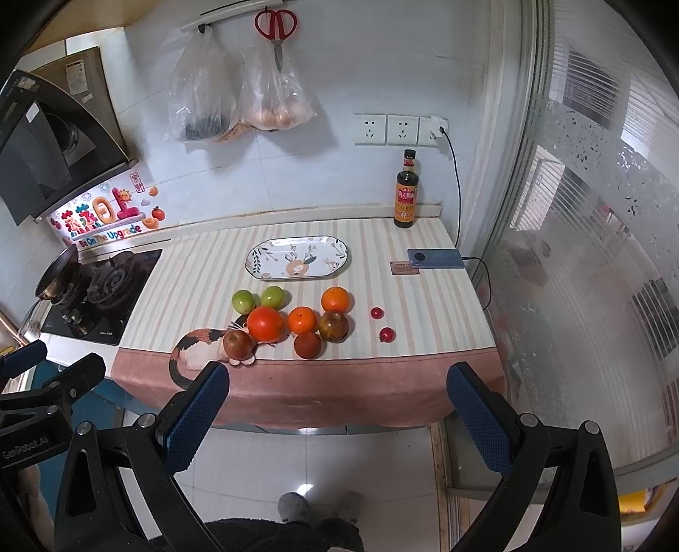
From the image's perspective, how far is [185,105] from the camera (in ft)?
1.33

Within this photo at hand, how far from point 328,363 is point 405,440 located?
2.730 ft

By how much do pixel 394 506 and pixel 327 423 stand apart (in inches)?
29.03

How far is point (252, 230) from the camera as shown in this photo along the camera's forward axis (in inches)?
32.00

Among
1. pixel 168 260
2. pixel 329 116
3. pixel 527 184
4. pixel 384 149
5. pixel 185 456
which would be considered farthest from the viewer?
pixel 168 260

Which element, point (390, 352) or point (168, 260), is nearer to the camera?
point (390, 352)

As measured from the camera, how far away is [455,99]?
506 millimetres

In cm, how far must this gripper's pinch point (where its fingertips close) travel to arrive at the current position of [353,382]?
38.3

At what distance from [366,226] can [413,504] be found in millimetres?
1169

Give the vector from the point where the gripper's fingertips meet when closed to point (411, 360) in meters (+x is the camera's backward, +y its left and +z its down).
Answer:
(-0.376, -0.149, 0.108)

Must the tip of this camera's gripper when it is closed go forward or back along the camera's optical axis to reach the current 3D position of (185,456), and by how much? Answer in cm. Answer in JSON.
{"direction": "back", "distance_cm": 6.2}

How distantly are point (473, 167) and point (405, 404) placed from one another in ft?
2.00

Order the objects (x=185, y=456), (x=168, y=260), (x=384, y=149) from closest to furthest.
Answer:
(x=185, y=456)
(x=384, y=149)
(x=168, y=260)

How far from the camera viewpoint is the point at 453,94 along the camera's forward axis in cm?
49.7

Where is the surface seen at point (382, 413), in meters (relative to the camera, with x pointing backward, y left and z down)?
(-0.528, -0.098, 0.272)

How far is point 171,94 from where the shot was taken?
0.37 meters

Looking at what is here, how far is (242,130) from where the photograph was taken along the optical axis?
549mm

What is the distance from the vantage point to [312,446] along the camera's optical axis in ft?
3.44

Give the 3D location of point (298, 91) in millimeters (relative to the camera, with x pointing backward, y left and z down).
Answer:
(-440, 85, -422)

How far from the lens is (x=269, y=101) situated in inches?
17.64

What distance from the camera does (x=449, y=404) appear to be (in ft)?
1.75

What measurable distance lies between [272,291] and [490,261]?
62.3 cm

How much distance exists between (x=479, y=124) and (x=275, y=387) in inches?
30.96

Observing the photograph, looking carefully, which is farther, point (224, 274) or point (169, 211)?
point (169, 211)

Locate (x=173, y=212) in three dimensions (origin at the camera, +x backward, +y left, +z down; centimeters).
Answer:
(-76.7, 58.0, -26.9)

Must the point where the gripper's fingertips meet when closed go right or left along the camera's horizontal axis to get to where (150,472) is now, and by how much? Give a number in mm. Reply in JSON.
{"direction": "left", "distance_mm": 52}
